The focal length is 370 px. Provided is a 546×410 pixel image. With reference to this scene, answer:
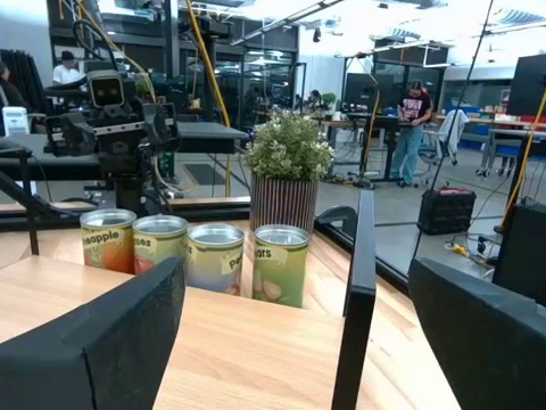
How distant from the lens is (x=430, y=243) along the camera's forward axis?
9.906ft

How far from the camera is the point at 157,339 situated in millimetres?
85

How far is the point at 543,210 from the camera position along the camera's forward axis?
2157 millimetres

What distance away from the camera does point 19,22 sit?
4.09 meters

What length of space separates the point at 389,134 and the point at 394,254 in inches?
84.14

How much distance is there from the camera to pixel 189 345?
12.55 inches

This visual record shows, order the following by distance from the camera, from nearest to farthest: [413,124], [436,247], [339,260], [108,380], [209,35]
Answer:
[108,380]
[339,260]
[209,35]
[436,247]
[413,124]

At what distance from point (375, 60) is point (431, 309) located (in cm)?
492.1

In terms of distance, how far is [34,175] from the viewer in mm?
967

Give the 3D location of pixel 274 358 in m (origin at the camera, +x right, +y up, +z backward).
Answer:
(0.001, -0.130, -0.313)

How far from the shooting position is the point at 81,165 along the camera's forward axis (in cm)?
99.3

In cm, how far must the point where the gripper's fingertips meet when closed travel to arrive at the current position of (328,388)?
21.9

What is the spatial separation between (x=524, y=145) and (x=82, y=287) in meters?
2.88

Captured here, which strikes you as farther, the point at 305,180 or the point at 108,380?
the point at 305,180

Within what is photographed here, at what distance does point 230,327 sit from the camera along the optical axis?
1.146 feet

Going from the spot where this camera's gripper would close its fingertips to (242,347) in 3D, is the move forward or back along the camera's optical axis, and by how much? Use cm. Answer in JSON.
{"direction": "forward", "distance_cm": 21.3}

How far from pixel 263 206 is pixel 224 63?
13.111 ft

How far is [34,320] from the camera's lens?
33.4 centimetres

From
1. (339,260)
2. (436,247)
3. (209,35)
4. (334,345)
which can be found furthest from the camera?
(436,247)

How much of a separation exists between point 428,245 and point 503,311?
10.405 feet

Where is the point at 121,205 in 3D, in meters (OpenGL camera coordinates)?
(-0.289, -0.001, -0.695)

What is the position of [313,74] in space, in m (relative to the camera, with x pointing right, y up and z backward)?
(0.498, 1.611, -4.554)

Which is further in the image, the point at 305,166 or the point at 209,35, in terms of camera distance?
the point at 209,35

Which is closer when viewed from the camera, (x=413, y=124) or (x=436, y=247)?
(x=436, y=247)

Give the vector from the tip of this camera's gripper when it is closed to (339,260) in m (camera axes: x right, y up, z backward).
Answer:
(0.104, -0.075, -0.518)

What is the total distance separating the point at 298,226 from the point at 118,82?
1.276 ft

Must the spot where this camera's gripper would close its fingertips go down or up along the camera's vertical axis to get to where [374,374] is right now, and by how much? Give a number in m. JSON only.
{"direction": "down", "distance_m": 0.149}
